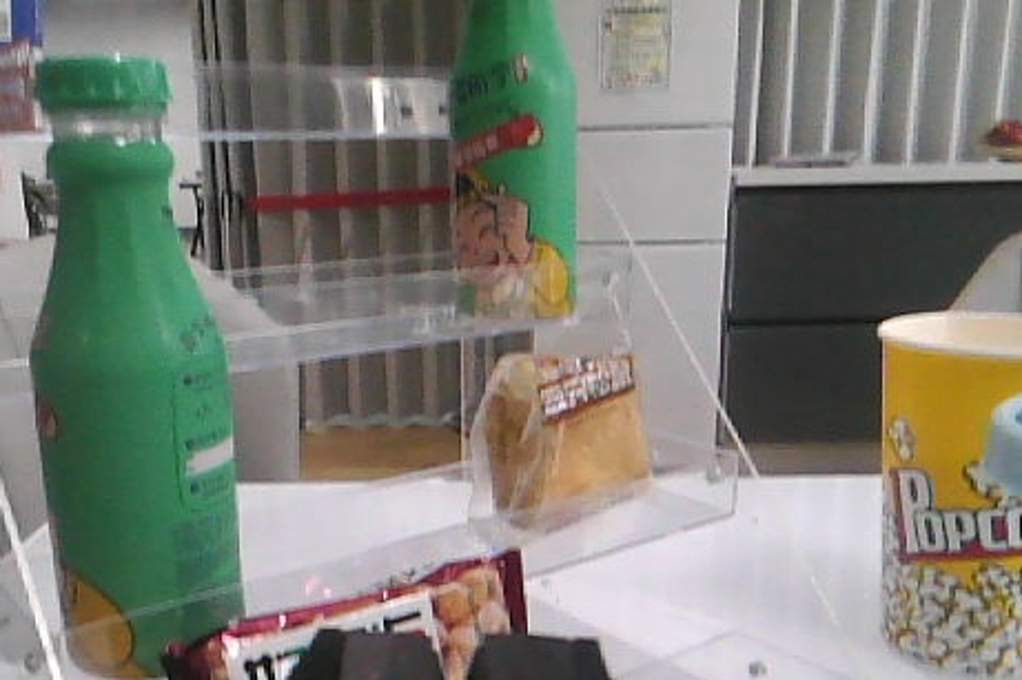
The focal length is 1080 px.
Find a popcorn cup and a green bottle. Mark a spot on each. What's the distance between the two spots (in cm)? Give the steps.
Popcorn cup: pixel (956, 537), depth ≈ 57.3 cm
Green bottle: pixel (129, 348), depth ≈ 35.9 cm
Offset in the image plane ≈ 37.7 cm
Depth offset = 57.3 − 35.9 = 21.4 cm
Total distance = √(offset in the image plane² + depth offset²) = √(37.7² + 21.4²) = 43.4 cm
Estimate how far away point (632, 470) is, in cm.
53.0
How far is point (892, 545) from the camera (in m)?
0.611
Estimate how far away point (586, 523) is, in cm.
50.2
